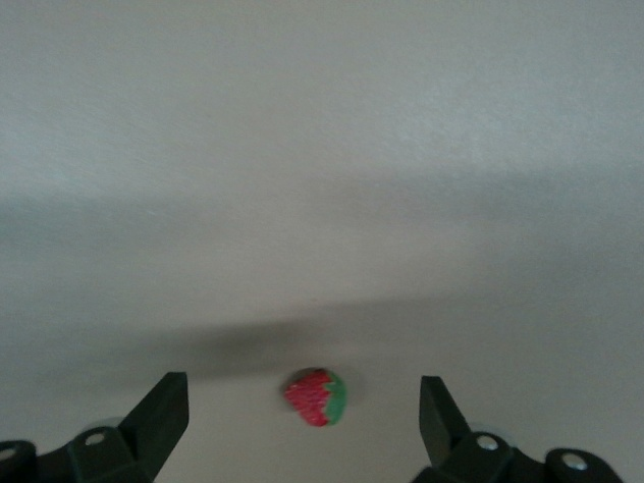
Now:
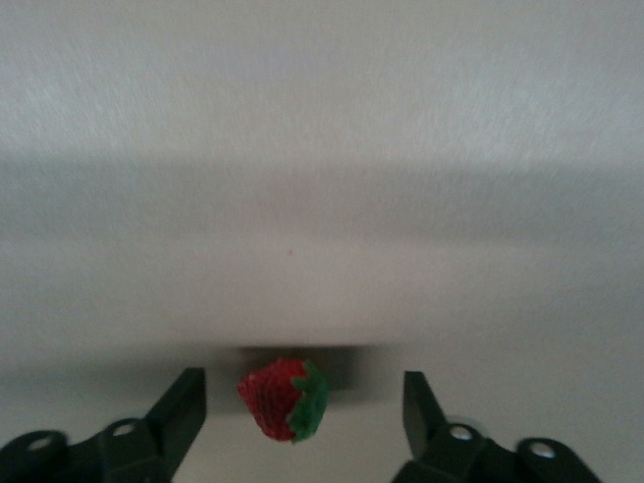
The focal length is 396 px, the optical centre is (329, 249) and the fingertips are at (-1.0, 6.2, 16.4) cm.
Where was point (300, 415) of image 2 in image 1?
[328, 410]
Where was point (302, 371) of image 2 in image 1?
[325, 381]
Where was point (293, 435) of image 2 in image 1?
[325, 422]
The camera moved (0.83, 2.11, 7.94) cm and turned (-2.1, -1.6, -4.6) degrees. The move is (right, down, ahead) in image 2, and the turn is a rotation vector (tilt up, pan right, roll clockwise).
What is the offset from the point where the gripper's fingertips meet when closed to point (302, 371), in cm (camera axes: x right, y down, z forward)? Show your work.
Match in image 1: (325, 381)
Lens distortion: small
With the camera's turn undone = (325, 381) rotated by (2.1, 1.6, 4.6) degrees = (326, 365)
Disparity in x = 326 - 302 = 24 px
Pixels from centre = 326 - 329 = -3 px
Depth = (focal length * move right - pixels from centre * move ahead) / disparity = (396 * 0.83 - (-3) * 7.94) / 24 = (328.68 - (-23.82)) / 24 = 352.5 / 24 = 14.7 cm
Right of the camera = (x - centre x) * depth / focal length = (302 - 329) * 14.7 / 396 = -1.0 cm
Down from the camera = (y - centre y) * depth / focal length = (371 - 249) * 14.7 / 396 = 4.5 cm
From the fingertips = (right, down, depth) - fingertips = (-1.0, 4.5, 14.7) - (-1.0, 6.2, 16.4) = (0.0, -1.7, -1.7) cm
Between the fingers? no
